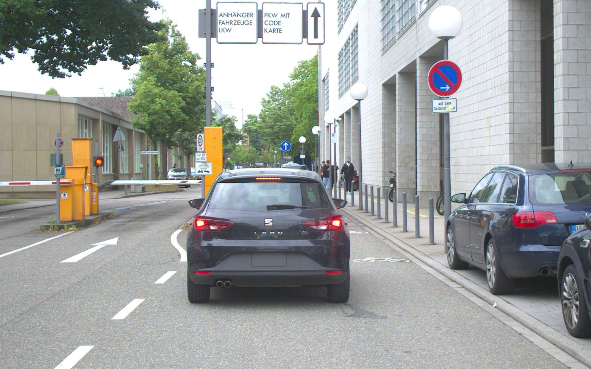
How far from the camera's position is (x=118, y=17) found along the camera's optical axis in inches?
1459

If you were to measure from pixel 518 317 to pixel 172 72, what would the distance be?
58233 millimetres

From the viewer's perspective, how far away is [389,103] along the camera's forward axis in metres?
44.4

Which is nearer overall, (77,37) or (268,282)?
(268,282)

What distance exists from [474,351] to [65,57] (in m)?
35.2

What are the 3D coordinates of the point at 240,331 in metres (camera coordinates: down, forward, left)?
(1.37, 9.67, 0.48)

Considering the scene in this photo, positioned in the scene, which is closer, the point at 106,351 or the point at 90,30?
the point at 106,351

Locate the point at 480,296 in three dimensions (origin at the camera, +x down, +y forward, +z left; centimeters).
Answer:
(134, 1234, -218)

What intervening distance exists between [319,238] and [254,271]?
74cm

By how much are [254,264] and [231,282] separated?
0.95 feet

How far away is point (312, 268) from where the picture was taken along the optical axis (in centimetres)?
1038

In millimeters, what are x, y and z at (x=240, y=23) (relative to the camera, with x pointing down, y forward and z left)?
(-3922, 26514, 1321)

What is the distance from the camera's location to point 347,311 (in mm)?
10974

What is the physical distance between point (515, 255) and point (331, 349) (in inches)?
122

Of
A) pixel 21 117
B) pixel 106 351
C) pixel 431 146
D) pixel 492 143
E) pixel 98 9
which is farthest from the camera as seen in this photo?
pixel 21 117

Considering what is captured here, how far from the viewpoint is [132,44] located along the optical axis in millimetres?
39459

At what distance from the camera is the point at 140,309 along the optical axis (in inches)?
433

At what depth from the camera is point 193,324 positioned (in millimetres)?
10086

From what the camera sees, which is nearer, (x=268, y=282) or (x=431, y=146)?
(x=268, y=282)

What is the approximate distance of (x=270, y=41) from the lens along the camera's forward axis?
26.4 metres

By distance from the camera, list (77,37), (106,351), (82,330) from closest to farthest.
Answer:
(106,351), (82,330), (77,37)

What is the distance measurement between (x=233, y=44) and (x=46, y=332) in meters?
17.7

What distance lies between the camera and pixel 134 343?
9.00 meters
